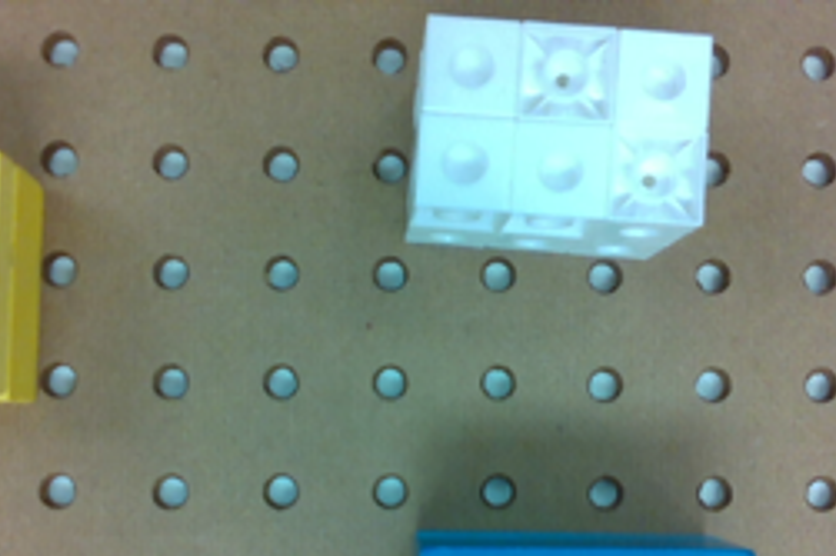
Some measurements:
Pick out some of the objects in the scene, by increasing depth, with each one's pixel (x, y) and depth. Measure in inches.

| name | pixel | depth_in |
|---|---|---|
| white block | [461, 164] | 8.0 |
| white block | [471, 64] | 8.0 |
| white block | [561, 171] | 8.0 |
| white block | [664, 78] | 8.1 |
| white block | [567, 71] | 8.1 |
| white block | [654, 178] | 8.1 |
| white block | [604, 238] | 8.7 |
| white block | [547, 234] | 8.7 |
| white block | [454, 228] | 8.7 |

